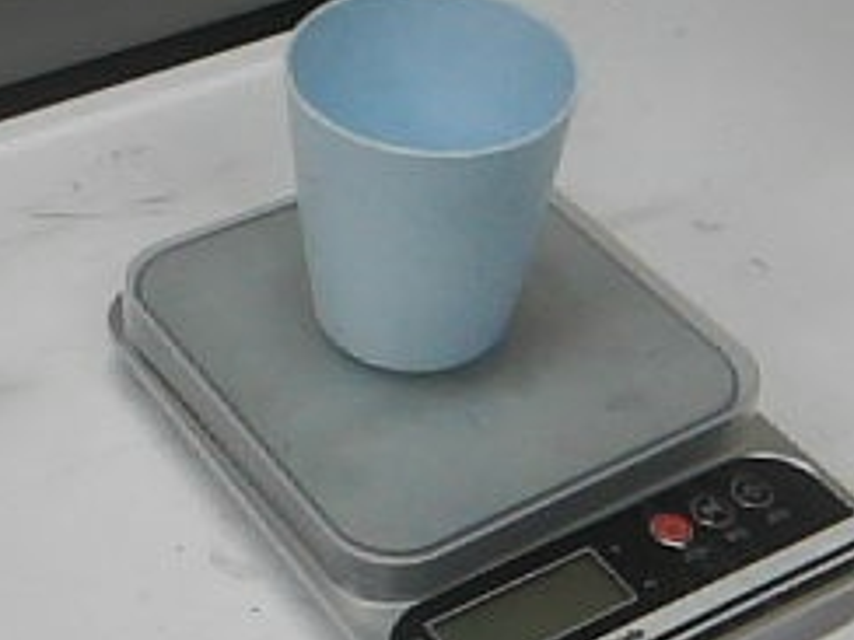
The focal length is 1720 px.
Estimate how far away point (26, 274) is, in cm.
55.5
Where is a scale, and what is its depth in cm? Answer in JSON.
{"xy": [558, 536], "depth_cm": 45.8}
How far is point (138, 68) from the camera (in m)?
0.640
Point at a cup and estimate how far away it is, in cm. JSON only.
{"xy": [428, 89], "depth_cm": 46.4}
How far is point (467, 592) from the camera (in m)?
0.444
